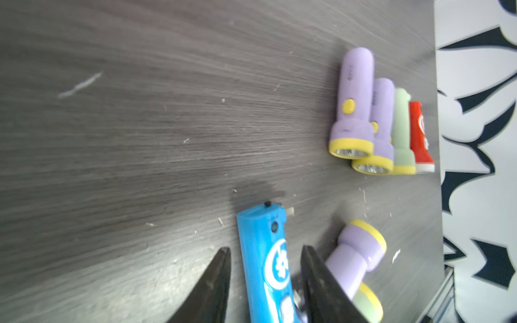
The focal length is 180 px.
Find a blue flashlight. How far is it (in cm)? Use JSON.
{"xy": [261, 221], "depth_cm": 12.3}
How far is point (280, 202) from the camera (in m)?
0.178
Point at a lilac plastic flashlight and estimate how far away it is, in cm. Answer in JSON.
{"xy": [350, 144], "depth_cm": 18.9}
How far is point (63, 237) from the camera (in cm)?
9.7
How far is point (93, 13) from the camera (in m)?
0.105
